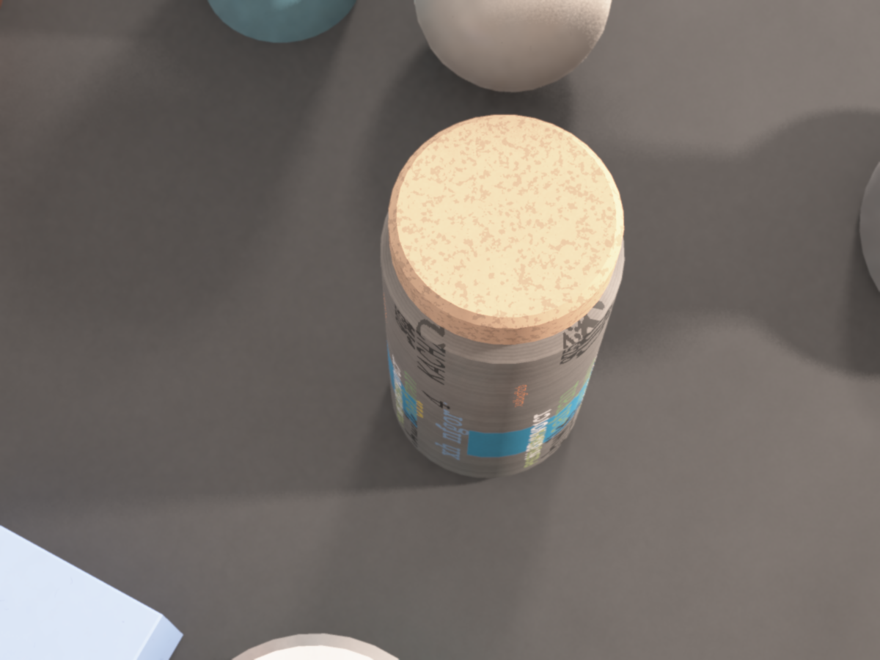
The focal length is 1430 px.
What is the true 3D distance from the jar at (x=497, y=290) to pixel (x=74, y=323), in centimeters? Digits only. 19.5
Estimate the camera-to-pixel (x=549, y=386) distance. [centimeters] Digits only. 37.7
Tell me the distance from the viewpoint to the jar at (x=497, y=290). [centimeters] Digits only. 33.7
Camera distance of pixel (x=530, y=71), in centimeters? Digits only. 47.0
